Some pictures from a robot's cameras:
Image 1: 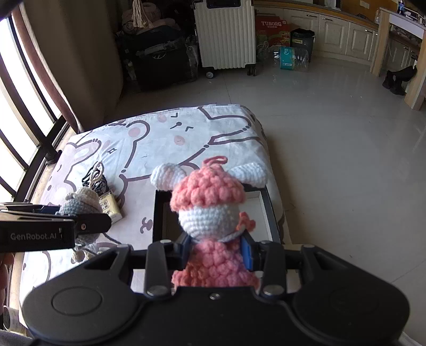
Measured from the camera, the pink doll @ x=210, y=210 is 11.9cm away.
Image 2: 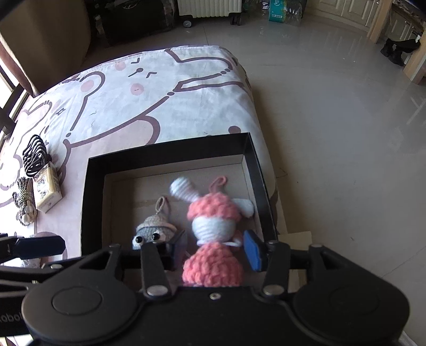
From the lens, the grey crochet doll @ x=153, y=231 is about 19.2cm away.
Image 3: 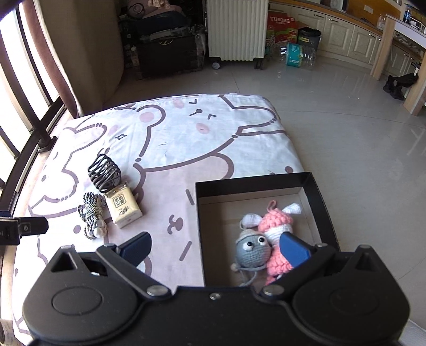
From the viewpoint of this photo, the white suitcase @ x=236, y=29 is 88.5cm away.
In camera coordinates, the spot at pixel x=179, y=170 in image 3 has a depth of 40.8cm.
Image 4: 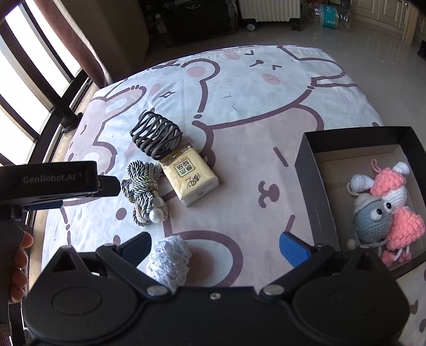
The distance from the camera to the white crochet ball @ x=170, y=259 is 19.7cm.
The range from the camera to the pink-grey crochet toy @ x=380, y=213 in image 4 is 15.4cm.
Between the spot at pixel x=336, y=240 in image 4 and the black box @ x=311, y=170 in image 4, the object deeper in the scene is the black box @ x=311, y=170 in image 4.
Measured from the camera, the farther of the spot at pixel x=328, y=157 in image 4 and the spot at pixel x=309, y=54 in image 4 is the spot at pixel x=309, y=54 in image 4.
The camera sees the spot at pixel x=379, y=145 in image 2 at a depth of 50.8cm.
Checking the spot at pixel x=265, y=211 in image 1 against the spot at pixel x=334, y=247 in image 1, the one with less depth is the spot at pixel x=265, y=211 in image 1.
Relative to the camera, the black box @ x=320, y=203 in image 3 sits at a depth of 29.0cm.
